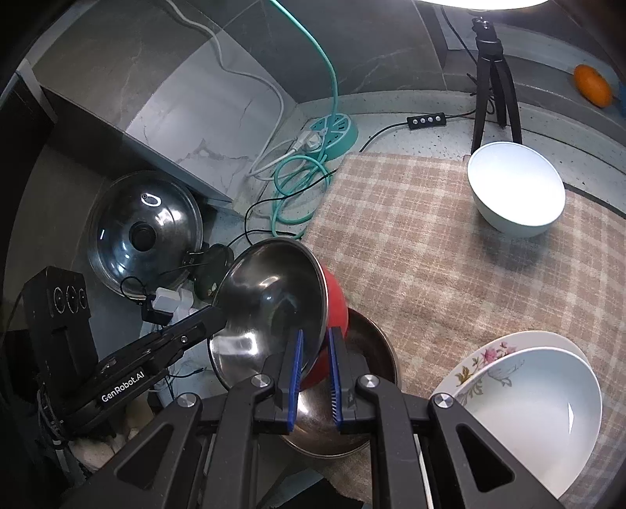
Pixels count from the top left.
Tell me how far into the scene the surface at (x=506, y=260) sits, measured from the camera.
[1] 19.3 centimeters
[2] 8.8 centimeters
[1]
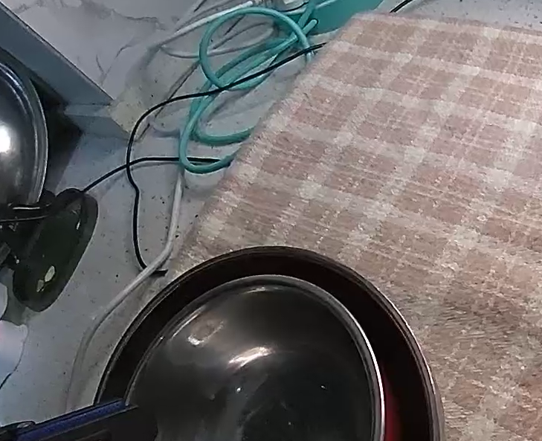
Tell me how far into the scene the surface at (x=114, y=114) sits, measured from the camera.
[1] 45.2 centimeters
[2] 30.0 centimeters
[1]
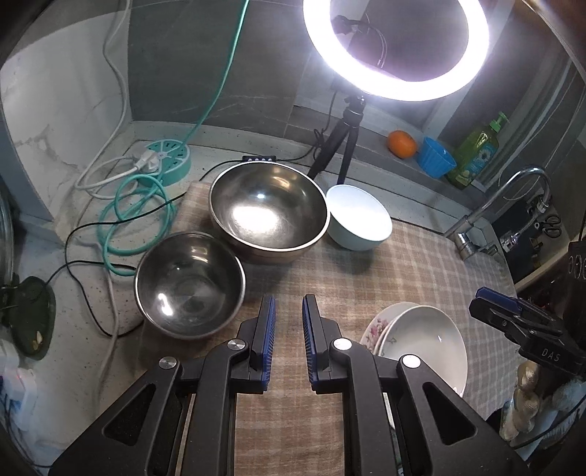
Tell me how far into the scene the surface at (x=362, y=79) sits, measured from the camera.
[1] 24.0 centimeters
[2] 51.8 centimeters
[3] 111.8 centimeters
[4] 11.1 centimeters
[1]
